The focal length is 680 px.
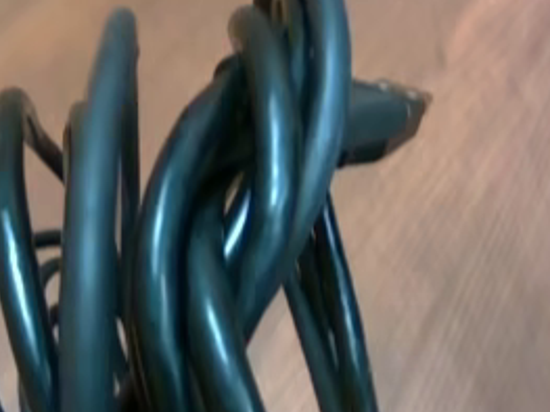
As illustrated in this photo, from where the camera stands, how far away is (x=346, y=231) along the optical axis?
1.514ft

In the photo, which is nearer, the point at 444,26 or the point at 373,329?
the point at 373,329

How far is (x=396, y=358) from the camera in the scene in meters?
0.406

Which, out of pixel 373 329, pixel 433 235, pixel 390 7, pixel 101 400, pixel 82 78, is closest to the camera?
pixel 101 400

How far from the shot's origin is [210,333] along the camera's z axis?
0.268ft

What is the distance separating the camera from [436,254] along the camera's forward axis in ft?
1.483

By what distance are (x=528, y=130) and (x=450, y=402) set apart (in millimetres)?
218

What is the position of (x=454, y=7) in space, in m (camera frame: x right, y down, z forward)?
(0.141, -0.161, 0.608)

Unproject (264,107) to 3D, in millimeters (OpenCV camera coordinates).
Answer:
(-2, -13, 94)

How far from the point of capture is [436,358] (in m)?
0.407

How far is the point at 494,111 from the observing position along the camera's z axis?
532mm

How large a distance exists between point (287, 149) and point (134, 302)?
0.094 ft

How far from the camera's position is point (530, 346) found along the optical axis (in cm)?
41.4

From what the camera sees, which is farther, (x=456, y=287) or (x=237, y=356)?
(x=456, y=287)

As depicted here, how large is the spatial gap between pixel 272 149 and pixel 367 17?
53.7 centimetres

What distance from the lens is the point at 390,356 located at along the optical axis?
406 mm

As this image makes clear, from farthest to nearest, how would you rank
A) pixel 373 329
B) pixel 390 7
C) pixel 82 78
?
pixel 390 7, pixel 82 78, pixel 373 329

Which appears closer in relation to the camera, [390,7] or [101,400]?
[101,400]

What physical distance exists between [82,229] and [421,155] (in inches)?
17.48

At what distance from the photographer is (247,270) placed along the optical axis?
0.297 ft

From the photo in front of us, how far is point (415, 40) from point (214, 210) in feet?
1.709

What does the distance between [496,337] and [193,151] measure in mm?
361

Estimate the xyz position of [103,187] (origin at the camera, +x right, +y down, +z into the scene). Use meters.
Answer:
(-0.021, -0.002, 0.080)
